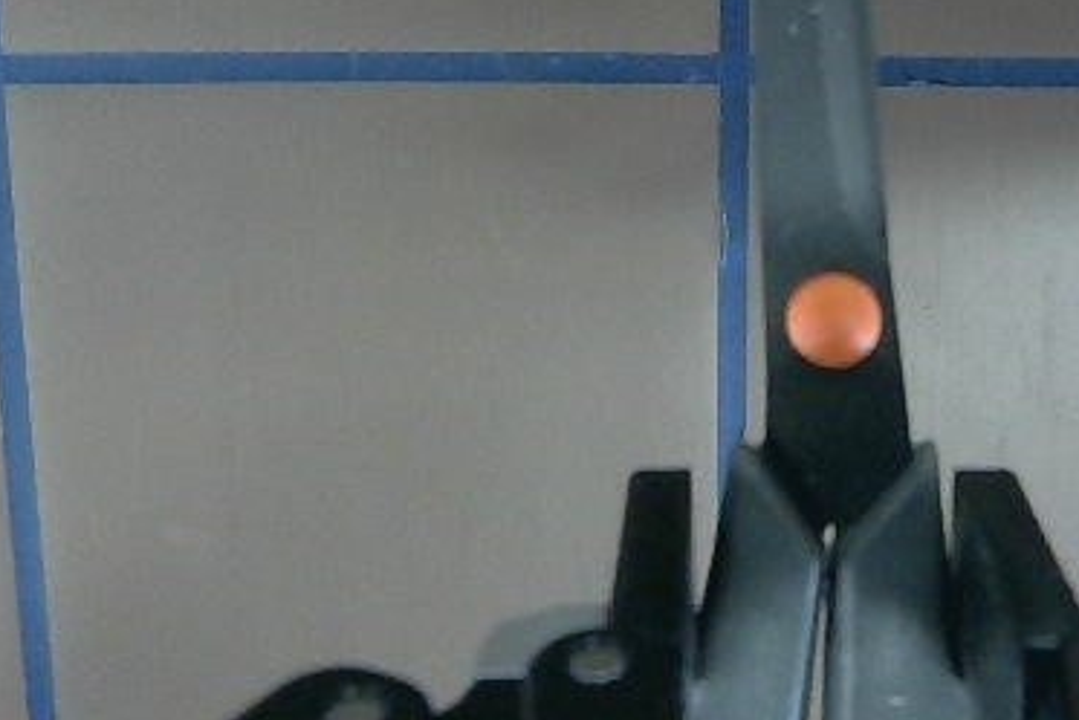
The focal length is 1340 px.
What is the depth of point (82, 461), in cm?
45.2
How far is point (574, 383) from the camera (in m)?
0.450
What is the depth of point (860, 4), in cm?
14.2
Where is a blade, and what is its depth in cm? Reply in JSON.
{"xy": [834, 420], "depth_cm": 13.7}
